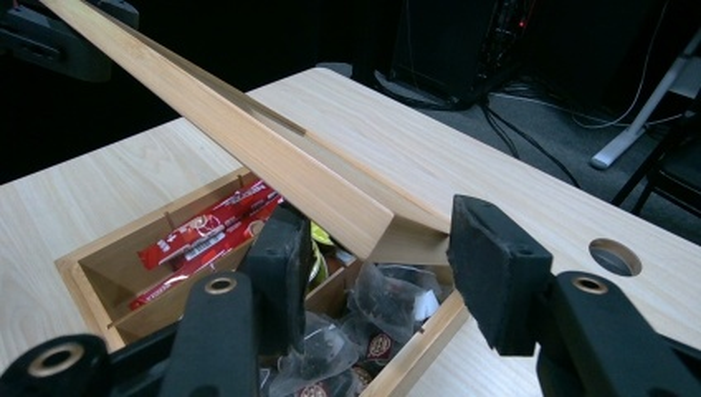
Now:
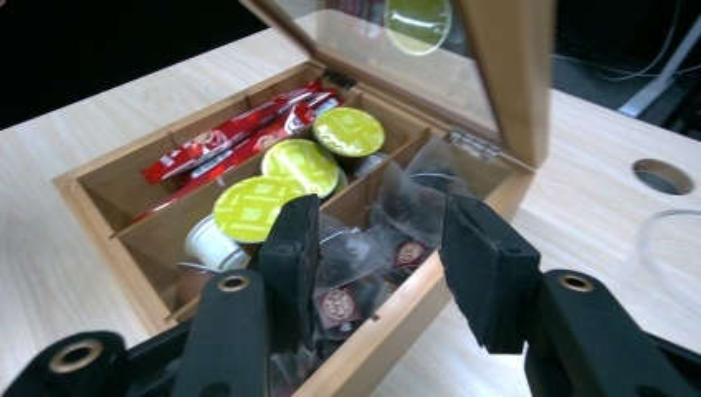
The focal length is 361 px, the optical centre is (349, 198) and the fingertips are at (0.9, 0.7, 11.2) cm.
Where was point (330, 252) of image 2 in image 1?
[310, 346]
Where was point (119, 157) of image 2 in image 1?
[120, 239]
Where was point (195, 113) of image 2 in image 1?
[191, 194]
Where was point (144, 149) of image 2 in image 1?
[143, 230]
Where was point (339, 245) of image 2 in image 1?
[318, 339]
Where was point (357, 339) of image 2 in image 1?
out of view
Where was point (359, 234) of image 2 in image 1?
[335, 329]
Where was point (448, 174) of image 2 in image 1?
[417, 267]
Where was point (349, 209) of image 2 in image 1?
[329, 297]
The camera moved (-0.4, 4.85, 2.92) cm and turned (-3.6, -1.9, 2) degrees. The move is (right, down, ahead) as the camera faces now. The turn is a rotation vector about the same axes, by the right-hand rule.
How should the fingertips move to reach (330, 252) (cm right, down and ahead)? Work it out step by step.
Match in image 1: (310, 346)
Lens distortion: small
Corrected for the turn = (310, 346) rotated by (3.6, 1.9, -2) degrees = (327, 321)
Parallax in y = 321 - 252 = 69 px
Pixels from centre = 321 - 198 = 123 px
Depth = (focal length · move down - pixels from centre · move ahead) / parallax = (361 · 4.85 - 123 · 2.92) / 69 = (1750.85 - 359.16) / 69 = 1391.69 / 69 = 20.2 cm
Right of the camera = (x - centre x) · depth / focal length = (330 - 349) · 20.2 / 361 = -1.1 cm
Down from the camera = (y - centre y) · depth / focal length = (252 - 198) · 20.2 / 361 = 3.0 cm
Offset = (right, down, depth) - fingertips = (-1.1, 3.0, 20.2) - (0.9, 0.7, 11.2) = (-2.0, 2.3, 9.0) cm
Between the fingers? no
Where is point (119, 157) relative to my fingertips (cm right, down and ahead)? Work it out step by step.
Match in image 1: (120, 239)
Lens distortion: small
Corrected for the turn = (120, 239) rotated by (3.6, 1.9, -2) degrees = (139, 223)
Parallax in y = 223 - 157 = 66 px
Pixels from centre = 223 - 198 = 25 px
Depth = (focal length · move down - pixels from centre · move ahead) / parallax = (361 · 4.85 - 25 · 2.92) / 66 = (1750.85 - 73) / 66 = 1677.85 / 66 = 25.4 cm
Right of the camera ≈ -16.3 cm
Down from the camera ≈ -2.9 cm
Offset = (right, down, depth) - fingertips = (-16.3, -2.9, 25.4) - (0.9, 0.7, 11.2) = (-17.2, -3.6, 14.2) cm
Between the fingers? no
